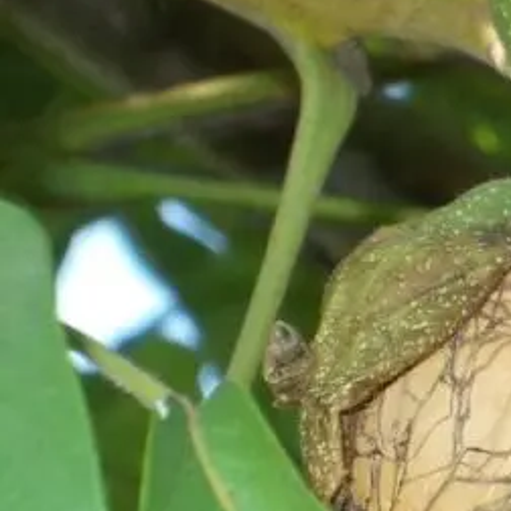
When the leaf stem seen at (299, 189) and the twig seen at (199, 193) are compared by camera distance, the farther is the twig.
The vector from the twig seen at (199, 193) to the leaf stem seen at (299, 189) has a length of 7.1 centimetres.
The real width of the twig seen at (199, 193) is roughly 0.3 centimetres.
